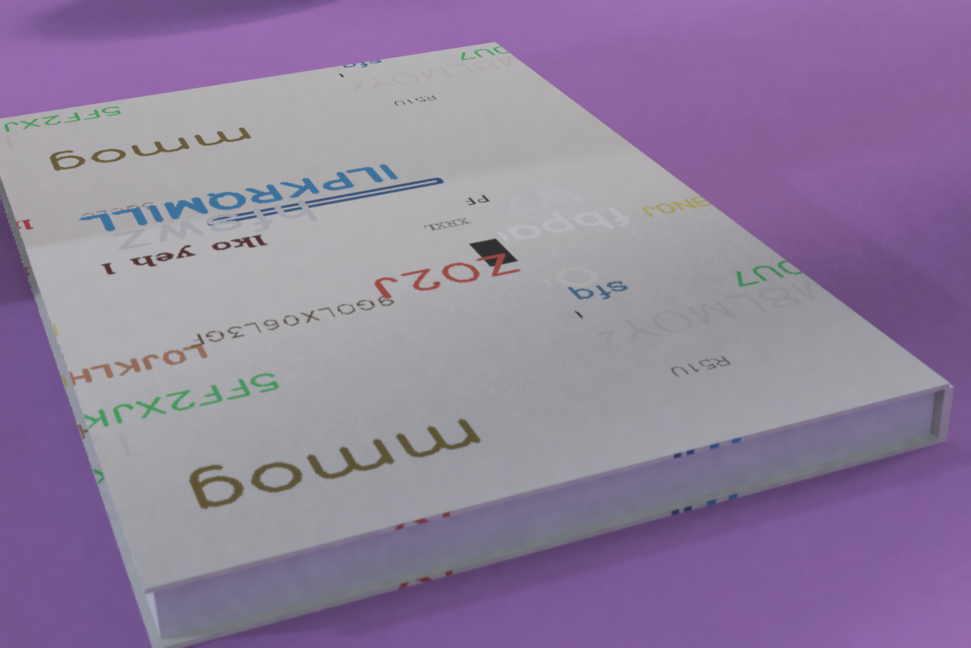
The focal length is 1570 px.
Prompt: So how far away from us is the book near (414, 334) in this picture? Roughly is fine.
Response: 314 millimeters

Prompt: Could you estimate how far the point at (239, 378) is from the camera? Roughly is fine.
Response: 300 millimeters

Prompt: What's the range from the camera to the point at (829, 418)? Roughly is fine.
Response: 284 millimeters

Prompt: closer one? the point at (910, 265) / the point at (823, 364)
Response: the point at (823, 364)

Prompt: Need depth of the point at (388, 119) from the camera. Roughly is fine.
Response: 418 millimeters

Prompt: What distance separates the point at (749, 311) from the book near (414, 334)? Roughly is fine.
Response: 68 millimeters

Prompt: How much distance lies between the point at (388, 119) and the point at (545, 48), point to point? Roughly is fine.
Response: 105 millimeters

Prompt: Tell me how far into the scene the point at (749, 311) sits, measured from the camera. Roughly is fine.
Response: 319 millimeters

